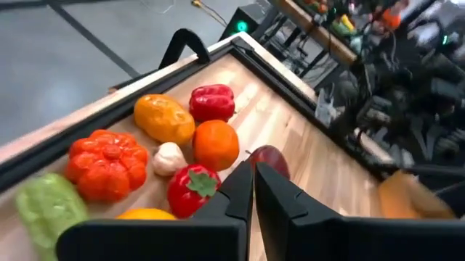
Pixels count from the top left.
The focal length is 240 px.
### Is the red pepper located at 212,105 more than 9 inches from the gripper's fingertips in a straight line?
yes

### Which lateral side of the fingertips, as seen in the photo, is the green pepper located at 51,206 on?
left

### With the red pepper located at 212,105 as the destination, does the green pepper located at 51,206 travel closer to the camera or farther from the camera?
farther

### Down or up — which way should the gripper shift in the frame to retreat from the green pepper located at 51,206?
up

